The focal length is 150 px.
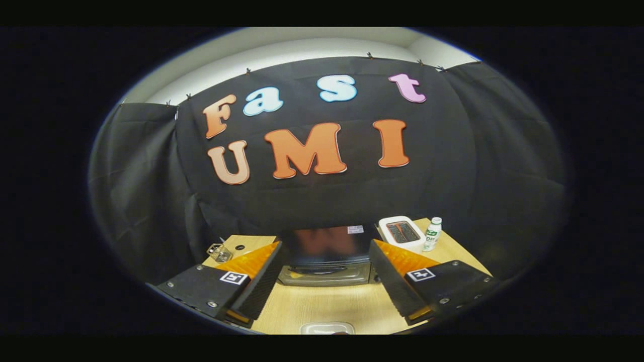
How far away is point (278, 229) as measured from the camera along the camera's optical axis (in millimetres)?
975

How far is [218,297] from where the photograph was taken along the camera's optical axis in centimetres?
5.0

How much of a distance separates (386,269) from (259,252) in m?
0.121

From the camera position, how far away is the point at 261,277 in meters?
0.089

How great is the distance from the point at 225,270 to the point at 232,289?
0.92 inches

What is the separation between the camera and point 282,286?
0.494 metres

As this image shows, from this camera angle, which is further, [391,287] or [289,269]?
[289,269]

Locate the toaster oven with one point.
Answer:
(326, 254)

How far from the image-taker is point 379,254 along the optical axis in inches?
4.56

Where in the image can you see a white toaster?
(401, 233)

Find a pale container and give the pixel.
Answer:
(327, 328)

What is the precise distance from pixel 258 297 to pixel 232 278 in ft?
0.079

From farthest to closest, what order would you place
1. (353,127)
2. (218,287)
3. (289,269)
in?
(353,127)
(289,269)
(218,287)

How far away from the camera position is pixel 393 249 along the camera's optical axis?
113mm

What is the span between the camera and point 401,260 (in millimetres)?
91

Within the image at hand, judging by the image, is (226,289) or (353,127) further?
(353,127)

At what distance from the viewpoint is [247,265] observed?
0.102m

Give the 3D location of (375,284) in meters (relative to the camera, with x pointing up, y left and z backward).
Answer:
(-0.320, -0.277, -0.420)

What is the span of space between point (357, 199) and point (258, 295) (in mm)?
798

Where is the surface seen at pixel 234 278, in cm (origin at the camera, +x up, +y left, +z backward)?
(-5.0, 4.8, -7.3)

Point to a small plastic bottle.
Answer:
(432, 234)

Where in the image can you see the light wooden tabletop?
(327,306)
